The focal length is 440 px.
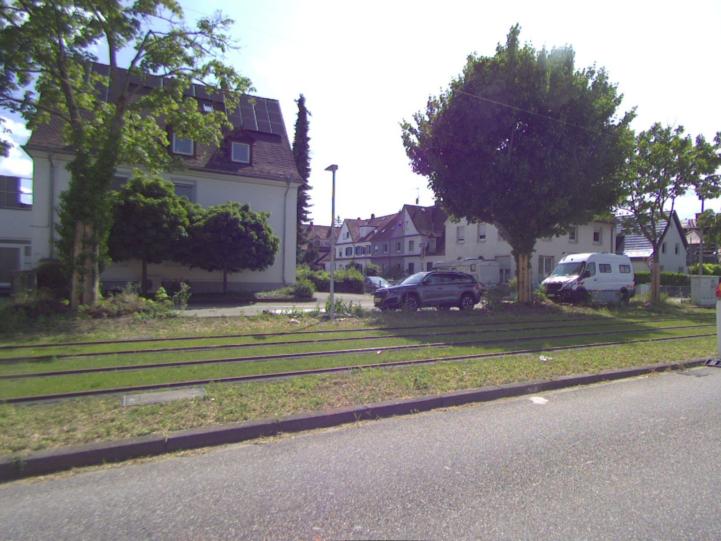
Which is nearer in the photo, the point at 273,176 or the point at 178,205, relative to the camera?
the point at 178,205

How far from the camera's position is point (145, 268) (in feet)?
74.0

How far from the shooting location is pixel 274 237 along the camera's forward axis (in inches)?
902

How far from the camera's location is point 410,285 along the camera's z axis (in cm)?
1685

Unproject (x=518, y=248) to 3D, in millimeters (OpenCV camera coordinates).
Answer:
(7134, -948, 19656)

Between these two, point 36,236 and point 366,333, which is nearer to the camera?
point 366,333

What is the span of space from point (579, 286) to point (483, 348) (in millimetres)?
15338

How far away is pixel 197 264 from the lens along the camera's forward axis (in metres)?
24.1

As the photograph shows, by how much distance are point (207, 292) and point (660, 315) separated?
62.7 feet

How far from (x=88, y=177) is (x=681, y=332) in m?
16.3

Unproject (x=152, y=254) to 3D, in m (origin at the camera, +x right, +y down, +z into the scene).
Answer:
(-9.90, -0.75, 21.85)

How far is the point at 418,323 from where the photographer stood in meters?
12.5

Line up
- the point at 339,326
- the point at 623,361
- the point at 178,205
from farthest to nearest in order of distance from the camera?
the point at 178,205 → the point at 339,326 → the point at 623,361

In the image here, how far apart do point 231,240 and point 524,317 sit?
44.0ft

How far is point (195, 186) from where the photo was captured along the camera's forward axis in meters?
24.1

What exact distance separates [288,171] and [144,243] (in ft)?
29.8

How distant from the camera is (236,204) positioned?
2145cm

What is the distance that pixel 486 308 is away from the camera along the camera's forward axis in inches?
655

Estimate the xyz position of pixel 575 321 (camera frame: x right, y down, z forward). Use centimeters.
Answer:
(676, 154, 1355)

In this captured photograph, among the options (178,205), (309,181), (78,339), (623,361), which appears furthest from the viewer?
(309,181)

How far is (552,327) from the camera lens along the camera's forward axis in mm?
12408

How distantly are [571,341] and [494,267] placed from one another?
26408 mm
